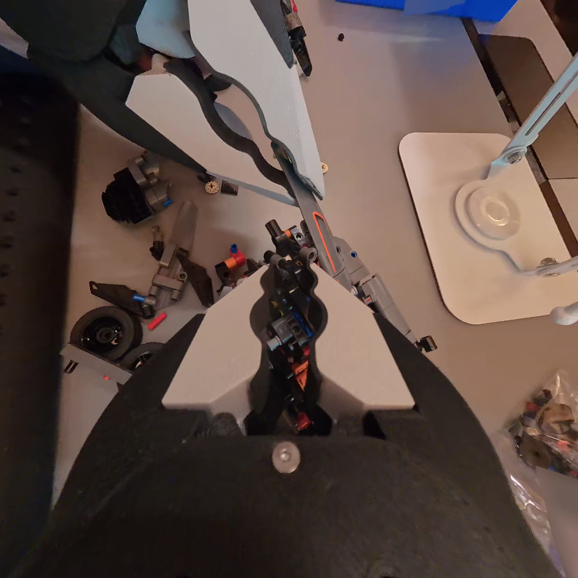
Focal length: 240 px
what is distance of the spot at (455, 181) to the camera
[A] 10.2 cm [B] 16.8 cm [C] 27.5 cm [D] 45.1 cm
C
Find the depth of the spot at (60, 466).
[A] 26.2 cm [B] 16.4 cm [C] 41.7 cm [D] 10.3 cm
B
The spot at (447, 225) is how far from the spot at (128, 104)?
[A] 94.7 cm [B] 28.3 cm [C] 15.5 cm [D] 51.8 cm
B
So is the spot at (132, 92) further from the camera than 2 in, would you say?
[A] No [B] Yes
B
